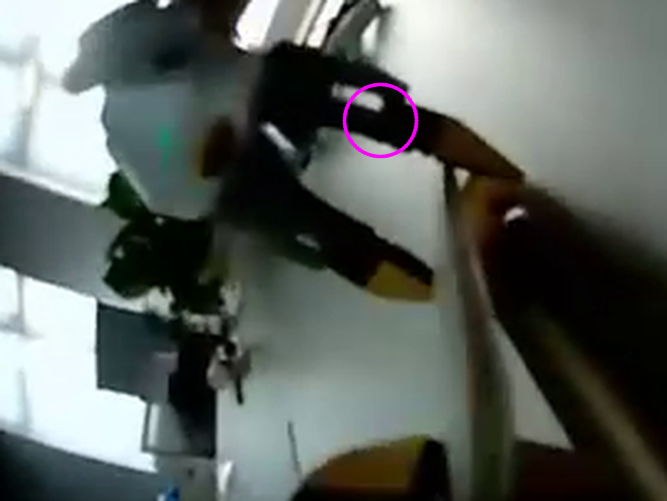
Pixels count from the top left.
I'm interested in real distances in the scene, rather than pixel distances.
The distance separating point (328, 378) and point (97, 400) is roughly 3517 mm.
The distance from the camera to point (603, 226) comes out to 202 mm.
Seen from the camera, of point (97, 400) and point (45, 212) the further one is point (97, 400).
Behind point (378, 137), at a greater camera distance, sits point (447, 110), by 168 mm.
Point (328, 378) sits 510 mm from the camera.
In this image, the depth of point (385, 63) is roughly 614 mm.
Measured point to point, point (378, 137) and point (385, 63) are 429 mm apart.
